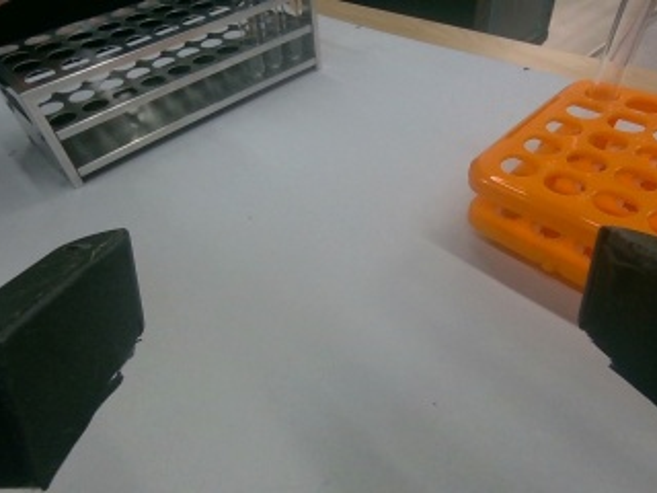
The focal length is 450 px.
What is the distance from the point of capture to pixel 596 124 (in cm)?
23.4

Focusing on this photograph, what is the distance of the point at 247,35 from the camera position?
372 mm

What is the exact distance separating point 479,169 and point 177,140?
9.48 inches

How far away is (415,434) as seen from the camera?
0.581 feet

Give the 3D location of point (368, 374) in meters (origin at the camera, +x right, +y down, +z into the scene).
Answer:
(0.018, 0.057, 0.197)

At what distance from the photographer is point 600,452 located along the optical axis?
0.544ft

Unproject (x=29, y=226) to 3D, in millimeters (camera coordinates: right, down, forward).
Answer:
(-197, -13, 293)

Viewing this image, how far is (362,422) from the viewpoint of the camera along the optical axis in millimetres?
182

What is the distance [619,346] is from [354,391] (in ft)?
0.425

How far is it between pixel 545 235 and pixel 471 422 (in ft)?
0.314

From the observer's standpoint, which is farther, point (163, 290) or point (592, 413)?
point (163, 290)

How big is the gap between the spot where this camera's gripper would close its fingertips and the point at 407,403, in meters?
0.098

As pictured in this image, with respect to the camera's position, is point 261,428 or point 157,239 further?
point 157,239

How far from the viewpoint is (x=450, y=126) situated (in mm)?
335

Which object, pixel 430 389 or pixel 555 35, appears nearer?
pixel 430 389

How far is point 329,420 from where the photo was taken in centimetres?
18.4

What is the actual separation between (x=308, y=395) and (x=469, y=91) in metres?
0.292

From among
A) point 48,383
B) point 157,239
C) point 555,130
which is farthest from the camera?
point 157,239

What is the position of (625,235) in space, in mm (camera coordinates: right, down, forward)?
(51, -2, 76)

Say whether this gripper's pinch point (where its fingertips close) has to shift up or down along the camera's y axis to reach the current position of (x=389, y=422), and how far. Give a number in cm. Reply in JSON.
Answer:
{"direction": "down", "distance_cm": 6.5}

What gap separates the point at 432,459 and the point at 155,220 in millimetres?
214

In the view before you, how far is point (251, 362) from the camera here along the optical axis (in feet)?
0.677

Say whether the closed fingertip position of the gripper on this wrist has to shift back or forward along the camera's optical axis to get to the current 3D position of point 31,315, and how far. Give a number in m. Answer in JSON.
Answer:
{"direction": "back", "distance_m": 0.053}

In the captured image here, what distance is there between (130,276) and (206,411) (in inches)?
5.02

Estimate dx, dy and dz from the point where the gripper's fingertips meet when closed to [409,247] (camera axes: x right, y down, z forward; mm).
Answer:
(37, -6, 138)

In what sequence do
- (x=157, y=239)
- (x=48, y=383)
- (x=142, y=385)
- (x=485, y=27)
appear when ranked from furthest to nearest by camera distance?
(x=485, y=27) > (x=157, y=239) > (x=142, y=385) > (x=48, y=383)

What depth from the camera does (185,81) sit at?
340mm
